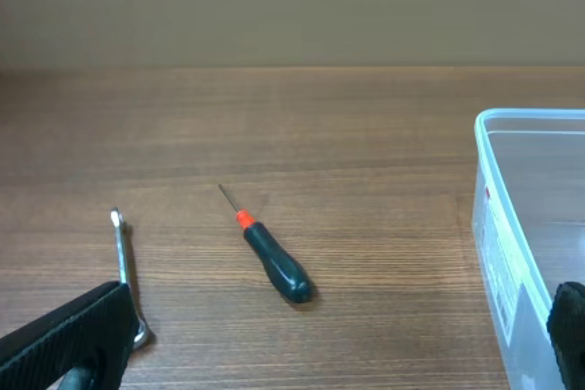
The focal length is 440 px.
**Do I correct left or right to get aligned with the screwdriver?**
Pretty sure it's left.

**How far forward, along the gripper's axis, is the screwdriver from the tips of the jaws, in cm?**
15.7 cm or so.

